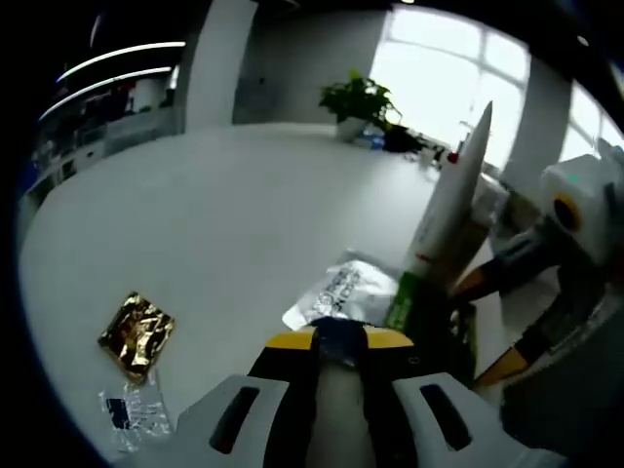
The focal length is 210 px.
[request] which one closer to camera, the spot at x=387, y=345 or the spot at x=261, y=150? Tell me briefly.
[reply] The spot at x=387, y=345, it seems.
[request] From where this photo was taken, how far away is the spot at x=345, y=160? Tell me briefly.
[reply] Around 55.7 cm.
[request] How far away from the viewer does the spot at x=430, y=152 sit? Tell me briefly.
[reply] Estimated at 84.1 cm.
